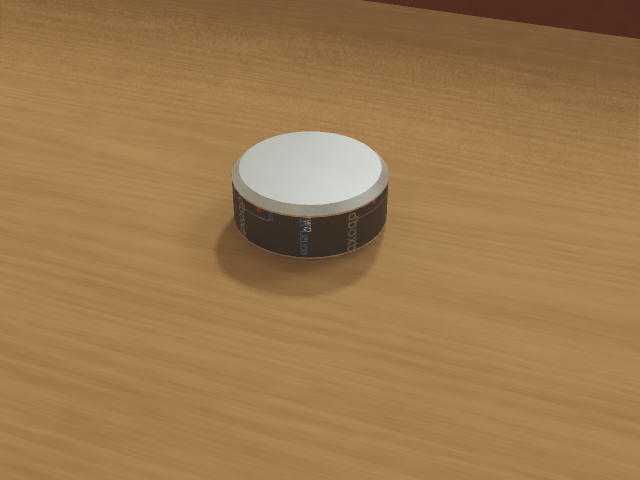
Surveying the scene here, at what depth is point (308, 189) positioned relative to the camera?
487 mm

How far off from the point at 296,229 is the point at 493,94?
0.240 meters

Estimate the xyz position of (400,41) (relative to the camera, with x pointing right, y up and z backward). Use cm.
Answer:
(6.2, 15.4, -72.8)

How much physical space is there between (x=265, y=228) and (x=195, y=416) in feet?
0.392

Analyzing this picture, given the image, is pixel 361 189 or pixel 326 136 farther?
pixel 326 136

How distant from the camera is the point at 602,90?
25.97 inches

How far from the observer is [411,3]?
1019 mm

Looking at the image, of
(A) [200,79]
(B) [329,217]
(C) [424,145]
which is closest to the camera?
(B) [329,217]

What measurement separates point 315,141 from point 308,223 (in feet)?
0.229

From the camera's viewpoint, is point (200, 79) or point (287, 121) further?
point (200, 79)

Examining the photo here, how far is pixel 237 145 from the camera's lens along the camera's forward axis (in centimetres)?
59.5

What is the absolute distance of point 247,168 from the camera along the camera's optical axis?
19.85 inches

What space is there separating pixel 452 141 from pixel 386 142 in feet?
0.139

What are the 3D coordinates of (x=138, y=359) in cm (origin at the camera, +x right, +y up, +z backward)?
(-8.4, -5.5, -43.3)

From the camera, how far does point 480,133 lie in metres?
0.609

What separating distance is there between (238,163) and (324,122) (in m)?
0.125

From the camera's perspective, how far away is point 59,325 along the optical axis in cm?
45.2

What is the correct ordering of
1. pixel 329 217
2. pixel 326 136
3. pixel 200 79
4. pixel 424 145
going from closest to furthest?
pixel 329 217 → pixel 326 136 → pixel 424 145 → pixel 200 79

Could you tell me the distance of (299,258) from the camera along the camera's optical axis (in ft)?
1.609

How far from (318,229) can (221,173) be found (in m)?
0.111

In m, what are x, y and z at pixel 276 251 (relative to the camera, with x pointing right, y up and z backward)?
(-0.023, -0.006, -0.492)

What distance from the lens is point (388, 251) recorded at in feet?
1.648

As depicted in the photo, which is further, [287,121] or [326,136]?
[287,121]
